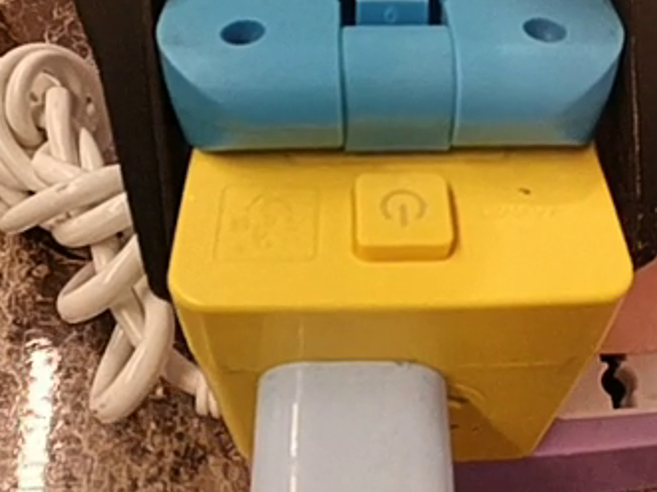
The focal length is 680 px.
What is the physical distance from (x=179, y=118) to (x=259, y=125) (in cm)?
1.2

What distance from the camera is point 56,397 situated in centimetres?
16.7

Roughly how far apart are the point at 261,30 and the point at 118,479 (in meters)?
0.116

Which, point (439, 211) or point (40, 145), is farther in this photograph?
point (40, 145)

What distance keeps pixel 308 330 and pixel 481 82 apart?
1.47 inches

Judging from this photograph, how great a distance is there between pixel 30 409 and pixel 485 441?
11.7 cm

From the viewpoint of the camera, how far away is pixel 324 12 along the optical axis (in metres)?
0.086

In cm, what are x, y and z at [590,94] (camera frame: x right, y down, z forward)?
(3.4, -2.0, 8.2)

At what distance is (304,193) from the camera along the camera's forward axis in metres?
0.087

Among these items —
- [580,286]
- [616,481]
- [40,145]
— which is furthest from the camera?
[40,145]

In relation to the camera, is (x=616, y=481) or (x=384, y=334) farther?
(x=616, y=481)

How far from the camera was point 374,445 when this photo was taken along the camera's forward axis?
0.083 metres

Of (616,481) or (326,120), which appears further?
(616,481)

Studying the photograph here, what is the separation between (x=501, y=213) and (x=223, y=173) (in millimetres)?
36

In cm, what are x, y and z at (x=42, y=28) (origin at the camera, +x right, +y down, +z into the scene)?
(-12.9, -9.6, 27.6)

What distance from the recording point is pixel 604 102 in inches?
3.35

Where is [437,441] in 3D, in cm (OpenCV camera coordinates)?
(1.4, 2.5, 8.4)

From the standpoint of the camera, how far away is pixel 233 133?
86 mm

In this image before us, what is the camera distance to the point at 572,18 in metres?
0.085

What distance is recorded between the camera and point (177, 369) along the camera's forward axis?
166 millimetres

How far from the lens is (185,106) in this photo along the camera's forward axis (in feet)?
0.284

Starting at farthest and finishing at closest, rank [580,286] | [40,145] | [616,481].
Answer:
[40,145]
[616,481]
[580,286]

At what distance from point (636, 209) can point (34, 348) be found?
0.156 metres
